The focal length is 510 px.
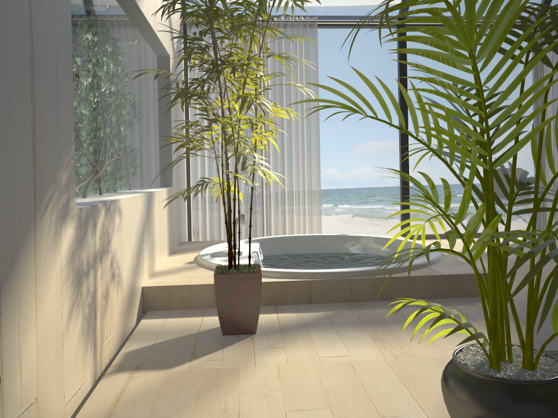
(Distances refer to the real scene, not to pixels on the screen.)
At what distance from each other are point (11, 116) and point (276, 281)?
173cm

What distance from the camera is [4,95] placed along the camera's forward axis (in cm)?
112

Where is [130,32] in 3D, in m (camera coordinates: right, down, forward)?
(-0.77, -0.91, 2.61)

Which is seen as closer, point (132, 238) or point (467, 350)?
point (467, 350)

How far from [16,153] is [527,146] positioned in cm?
1531

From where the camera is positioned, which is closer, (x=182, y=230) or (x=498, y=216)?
(x=498, y=216)

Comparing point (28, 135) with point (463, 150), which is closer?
point (463, 150)

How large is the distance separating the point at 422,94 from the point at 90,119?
14143 millimetres

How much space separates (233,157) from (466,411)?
12.2 feet

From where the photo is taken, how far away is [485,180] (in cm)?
114

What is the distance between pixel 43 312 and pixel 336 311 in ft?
4.93

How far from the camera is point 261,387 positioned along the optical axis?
1.69 m

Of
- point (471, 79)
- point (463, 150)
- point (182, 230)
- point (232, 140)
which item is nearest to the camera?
point (463, 150)

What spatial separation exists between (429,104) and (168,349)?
1.46 meters

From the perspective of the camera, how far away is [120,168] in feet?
7.82

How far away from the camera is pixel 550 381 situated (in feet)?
3.66

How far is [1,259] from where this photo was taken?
1.11m

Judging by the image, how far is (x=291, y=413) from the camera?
150cm

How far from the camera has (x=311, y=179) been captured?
470cm

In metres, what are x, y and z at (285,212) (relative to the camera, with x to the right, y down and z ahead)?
(0.06, 0.03, 4.70)

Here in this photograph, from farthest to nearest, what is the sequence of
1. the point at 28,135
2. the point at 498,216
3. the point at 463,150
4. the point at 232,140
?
the point at 232,140 → the point at 28,135 → the point at 463,150 → the point at 498,216

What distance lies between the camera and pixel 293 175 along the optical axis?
469 centimetres

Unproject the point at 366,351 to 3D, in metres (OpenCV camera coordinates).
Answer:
(0.33, 0.54, 1.98)
